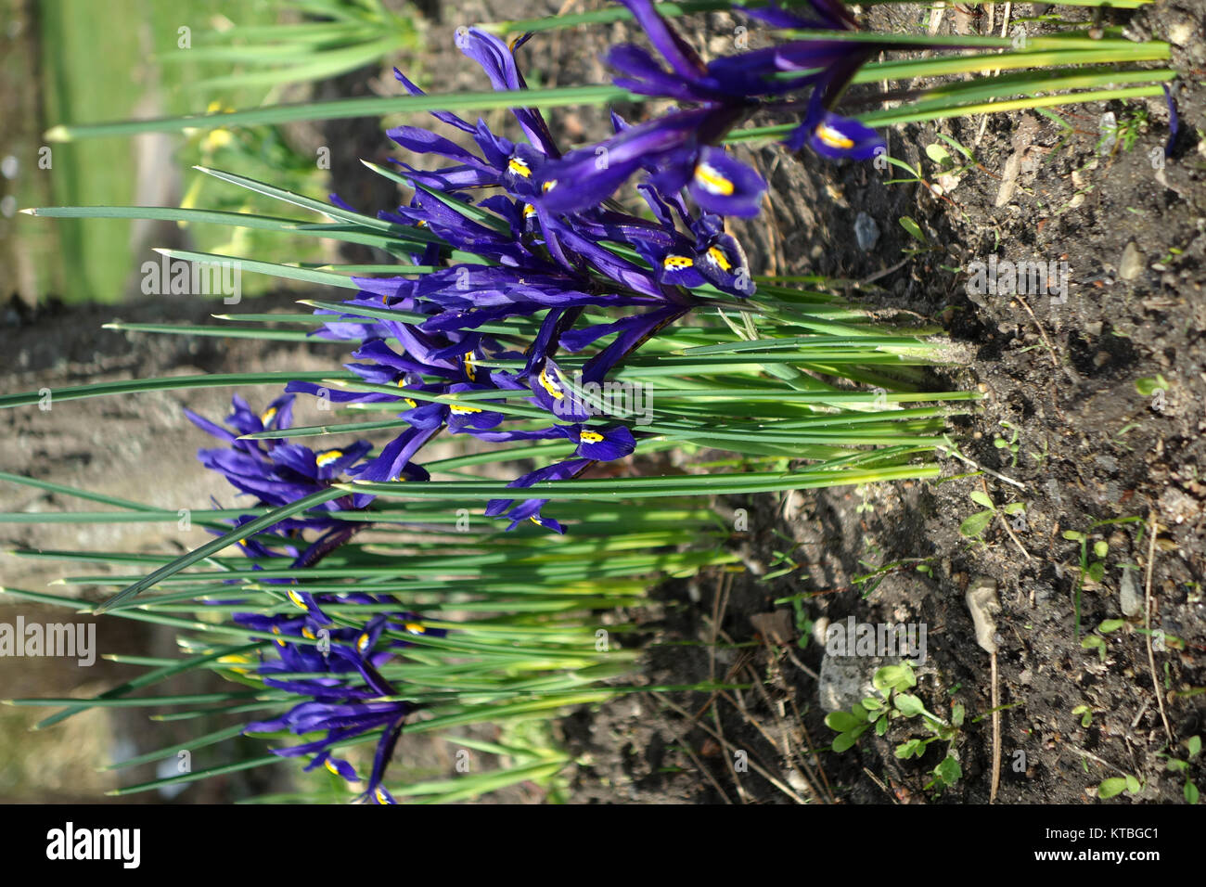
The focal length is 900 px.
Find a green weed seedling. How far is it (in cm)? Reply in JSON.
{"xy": [900, 709], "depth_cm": 36.4}
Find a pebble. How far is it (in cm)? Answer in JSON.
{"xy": [984, 612], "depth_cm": 34.6}
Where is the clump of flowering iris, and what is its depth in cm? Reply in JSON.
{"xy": [518, 289], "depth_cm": 29.7}
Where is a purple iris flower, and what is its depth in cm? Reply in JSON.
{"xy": [535, 504], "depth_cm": 34.1}
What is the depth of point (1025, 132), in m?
0.345
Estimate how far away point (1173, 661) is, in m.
0.300
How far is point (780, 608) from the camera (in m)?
0.447
